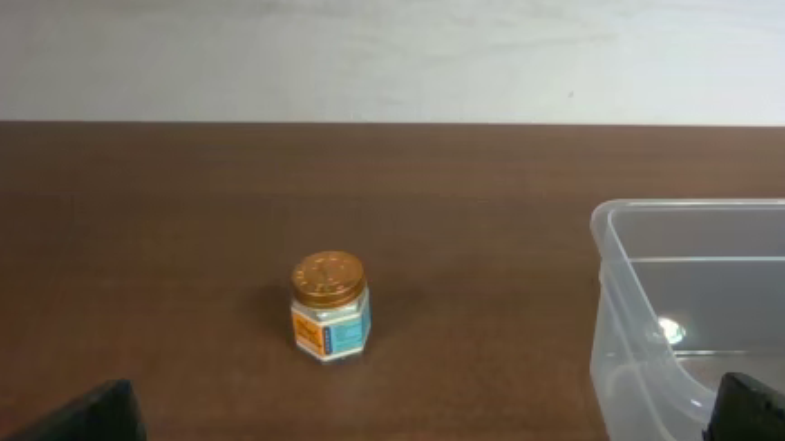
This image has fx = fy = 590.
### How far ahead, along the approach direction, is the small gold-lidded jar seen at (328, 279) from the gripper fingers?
The fingertips would draw level with the small gold-lidded jar seen at (328, 279) after a forward move of 0.202m.

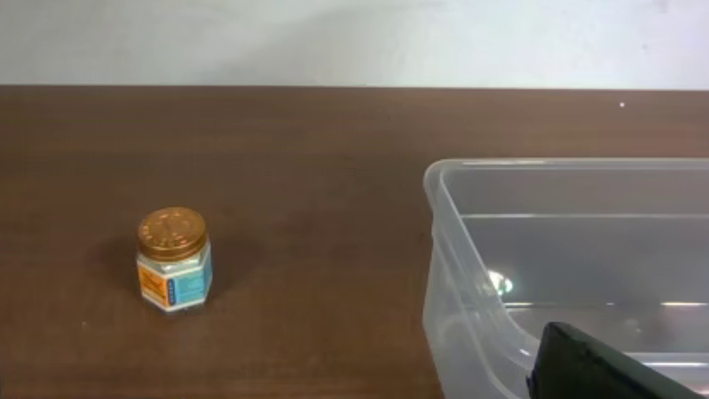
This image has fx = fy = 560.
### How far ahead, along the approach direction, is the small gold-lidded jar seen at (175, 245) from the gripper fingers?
The fingertips would draw level with the small gold-lidded jar seen at (175, 245) after a forward move of 0.193m.

